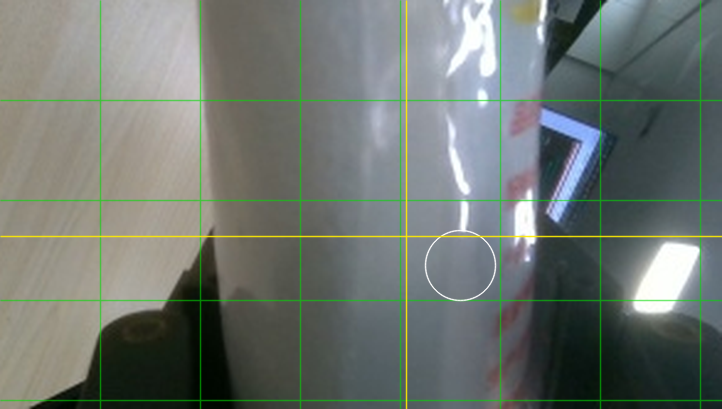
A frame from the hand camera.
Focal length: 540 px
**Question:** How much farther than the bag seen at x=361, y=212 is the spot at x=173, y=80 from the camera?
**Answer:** 0.223 m

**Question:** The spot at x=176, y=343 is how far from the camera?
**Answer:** 0.070 m

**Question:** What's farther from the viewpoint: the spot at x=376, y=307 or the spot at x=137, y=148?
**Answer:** The spot at x=137, y=148

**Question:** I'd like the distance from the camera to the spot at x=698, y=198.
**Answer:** 3.675 m

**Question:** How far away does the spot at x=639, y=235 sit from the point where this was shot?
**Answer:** 4.006 m

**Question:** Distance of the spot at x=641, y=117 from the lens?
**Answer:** 4.387 m

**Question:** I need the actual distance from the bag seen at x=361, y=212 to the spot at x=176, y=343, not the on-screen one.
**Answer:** 0.032 m

